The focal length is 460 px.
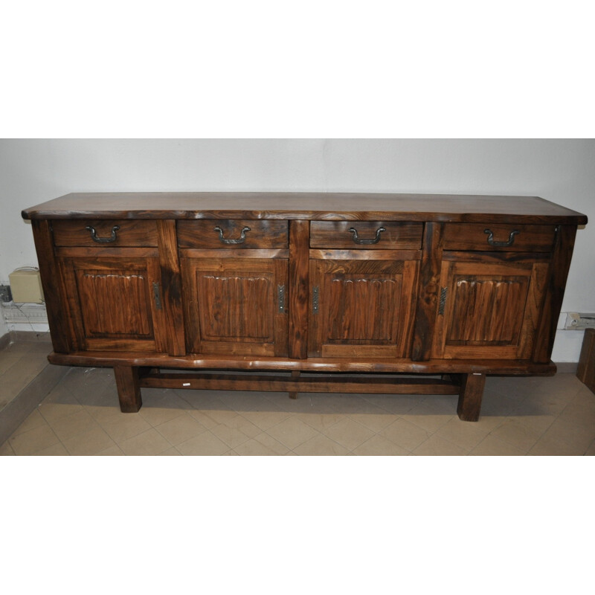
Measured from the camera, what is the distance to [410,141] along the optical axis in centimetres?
250

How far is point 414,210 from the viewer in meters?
2.03

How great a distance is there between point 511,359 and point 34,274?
268cm

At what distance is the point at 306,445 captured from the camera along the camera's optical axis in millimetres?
2191

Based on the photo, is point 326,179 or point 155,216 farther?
point 326,179

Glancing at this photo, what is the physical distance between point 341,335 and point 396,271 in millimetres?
404

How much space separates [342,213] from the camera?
1994 mm

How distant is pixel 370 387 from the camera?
2459 millimetres

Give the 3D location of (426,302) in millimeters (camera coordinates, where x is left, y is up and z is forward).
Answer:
(-597, -22, 2141)

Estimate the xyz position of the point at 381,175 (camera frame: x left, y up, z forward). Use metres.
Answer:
(-0.47, 0.67, 2.56)

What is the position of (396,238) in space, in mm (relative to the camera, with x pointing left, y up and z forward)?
(-439, 264, 2064)

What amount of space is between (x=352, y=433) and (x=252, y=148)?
5.22 feet

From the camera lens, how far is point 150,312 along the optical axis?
2.24m

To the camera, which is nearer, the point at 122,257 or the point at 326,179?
the point at 122,257

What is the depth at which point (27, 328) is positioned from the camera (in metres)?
2.96

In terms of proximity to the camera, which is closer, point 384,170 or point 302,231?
point 302,231

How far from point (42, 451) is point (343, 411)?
1468mm

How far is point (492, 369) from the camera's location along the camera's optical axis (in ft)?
7.32

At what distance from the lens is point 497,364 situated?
2.24 meters

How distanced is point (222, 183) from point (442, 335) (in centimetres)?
143

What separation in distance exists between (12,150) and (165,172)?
90cm
